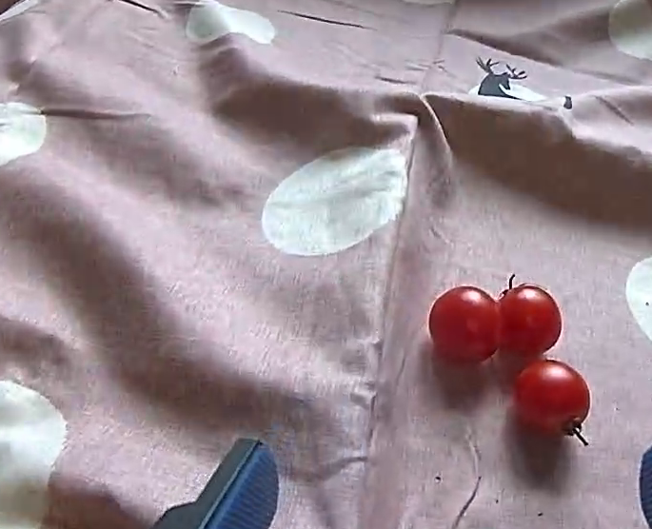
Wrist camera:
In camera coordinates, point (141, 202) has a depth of 25.6 cm.
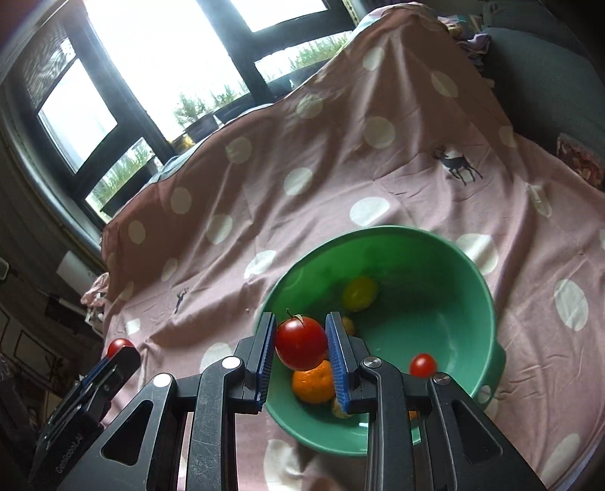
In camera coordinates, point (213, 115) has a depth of 100.2 cm.
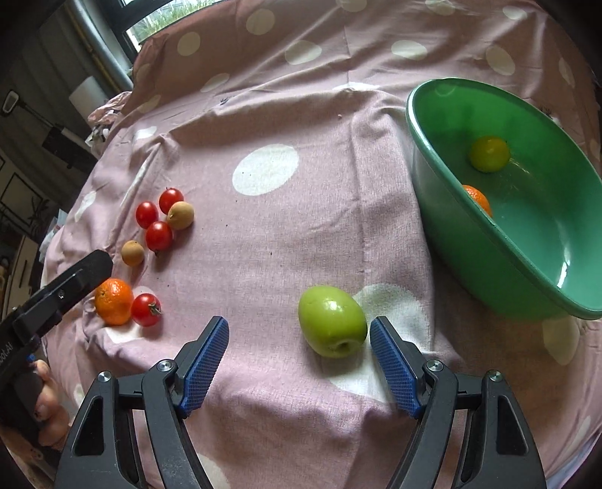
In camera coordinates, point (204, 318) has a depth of 15.6 cm.
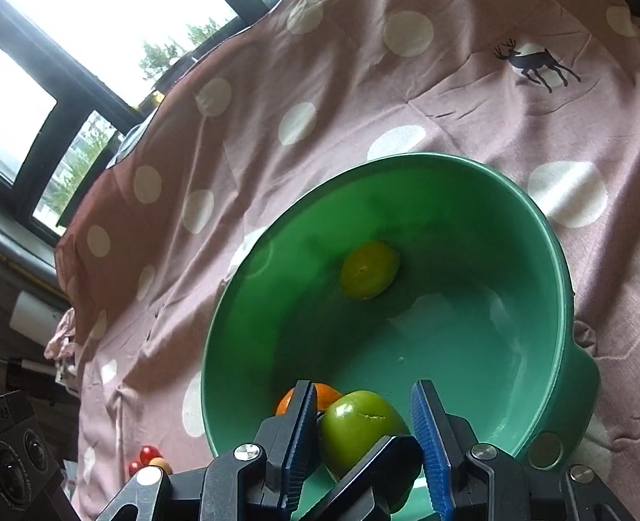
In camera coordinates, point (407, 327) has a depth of 20.8 cm.
